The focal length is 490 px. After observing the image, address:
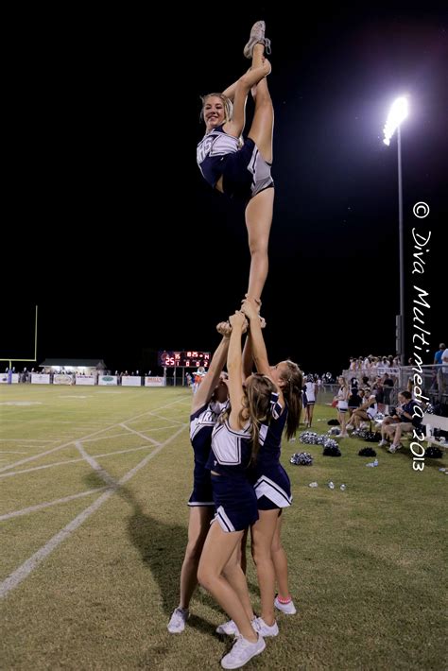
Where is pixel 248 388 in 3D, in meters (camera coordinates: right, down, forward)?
(0.16, 0.35, 3.22)

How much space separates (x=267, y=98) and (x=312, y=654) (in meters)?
3.78

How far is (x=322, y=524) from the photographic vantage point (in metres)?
6.07

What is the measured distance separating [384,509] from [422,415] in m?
6.50

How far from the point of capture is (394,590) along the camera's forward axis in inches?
164

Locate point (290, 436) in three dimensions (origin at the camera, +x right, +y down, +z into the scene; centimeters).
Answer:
(55, 84, 407)

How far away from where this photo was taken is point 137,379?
2108 inches

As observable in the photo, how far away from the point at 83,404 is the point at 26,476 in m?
16.1

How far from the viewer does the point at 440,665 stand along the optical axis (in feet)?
9.94

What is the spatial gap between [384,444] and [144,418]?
30.3 feet

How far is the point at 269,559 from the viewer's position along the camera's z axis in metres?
3.57

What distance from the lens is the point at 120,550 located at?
16.5ft

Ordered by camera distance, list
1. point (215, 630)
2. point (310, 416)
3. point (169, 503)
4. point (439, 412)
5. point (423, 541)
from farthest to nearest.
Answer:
1. point (310, 416)
2. point (439, 412)
3. point (169, 503)
4. point (423, 541)
5. point (215, 630)

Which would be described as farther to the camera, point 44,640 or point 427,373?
point 427,373

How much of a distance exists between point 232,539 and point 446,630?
68.8 inches

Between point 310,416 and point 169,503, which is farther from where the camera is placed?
point 310,416

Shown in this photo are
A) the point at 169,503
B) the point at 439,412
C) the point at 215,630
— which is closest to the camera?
the point at 215,630

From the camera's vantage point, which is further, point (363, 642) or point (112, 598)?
point (112, 598)

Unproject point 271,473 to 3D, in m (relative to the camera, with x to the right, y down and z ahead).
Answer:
(0.35, 1.03, 3.64)

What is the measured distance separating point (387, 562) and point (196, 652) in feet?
7.96

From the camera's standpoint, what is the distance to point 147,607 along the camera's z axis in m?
3.79

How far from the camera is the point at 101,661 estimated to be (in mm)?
3029

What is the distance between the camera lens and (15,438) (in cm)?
1264
